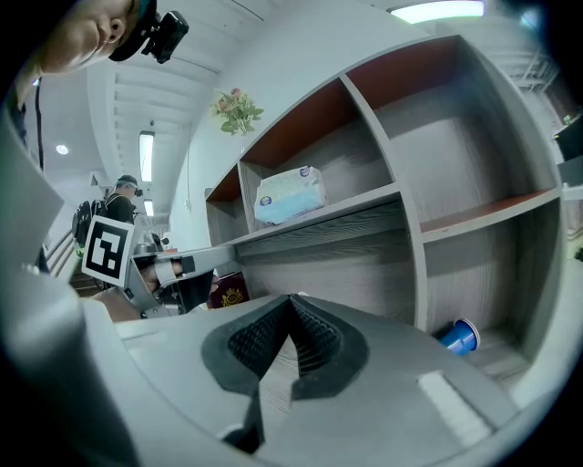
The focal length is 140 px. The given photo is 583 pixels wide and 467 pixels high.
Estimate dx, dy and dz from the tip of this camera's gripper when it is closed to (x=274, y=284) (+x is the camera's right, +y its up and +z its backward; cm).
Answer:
(-5.7, -14.3, -37.7)

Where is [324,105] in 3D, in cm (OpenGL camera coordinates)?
(6.5, 25.1, -21.5)

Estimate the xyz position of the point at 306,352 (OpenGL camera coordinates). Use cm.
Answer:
(1.0, -8.9, -8.0)

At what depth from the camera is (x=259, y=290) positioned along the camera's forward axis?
1.796 ft

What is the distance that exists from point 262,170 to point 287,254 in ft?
0.895

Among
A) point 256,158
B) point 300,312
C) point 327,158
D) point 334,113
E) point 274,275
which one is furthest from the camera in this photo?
point 274,275

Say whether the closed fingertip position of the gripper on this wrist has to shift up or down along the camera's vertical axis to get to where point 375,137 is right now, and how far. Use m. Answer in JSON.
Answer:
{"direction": "up", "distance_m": 0.188}

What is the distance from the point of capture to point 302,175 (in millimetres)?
244

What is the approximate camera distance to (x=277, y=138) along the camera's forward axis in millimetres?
294

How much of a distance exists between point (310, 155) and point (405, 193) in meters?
0.285

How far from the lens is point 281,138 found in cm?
29.7

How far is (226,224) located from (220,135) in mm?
624

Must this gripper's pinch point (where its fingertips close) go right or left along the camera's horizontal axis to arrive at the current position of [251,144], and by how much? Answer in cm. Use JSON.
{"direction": "left", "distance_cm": 9.3}

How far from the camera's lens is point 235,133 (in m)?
0.415

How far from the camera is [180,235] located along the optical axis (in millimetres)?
1849

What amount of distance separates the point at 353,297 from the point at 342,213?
8.37 inches

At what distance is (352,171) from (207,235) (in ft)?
3.409

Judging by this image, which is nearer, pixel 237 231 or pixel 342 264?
pixel 342 264

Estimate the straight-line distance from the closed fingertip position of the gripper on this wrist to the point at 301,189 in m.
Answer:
0.184

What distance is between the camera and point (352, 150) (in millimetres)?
277

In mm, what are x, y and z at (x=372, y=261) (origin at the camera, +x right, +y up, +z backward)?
(176, -67, -275)

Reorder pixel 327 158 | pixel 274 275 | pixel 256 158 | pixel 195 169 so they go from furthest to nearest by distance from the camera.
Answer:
pixel 195 169 > pixel 274 275 > pixel 256 158 > pixel 327 158

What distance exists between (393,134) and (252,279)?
2.197 ft

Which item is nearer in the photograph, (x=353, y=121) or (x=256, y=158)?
(x=353, y=121)

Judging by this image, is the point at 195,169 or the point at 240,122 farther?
the point at 195,169

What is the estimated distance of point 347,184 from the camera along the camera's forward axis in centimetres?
29.8

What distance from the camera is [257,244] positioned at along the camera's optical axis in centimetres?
51.3
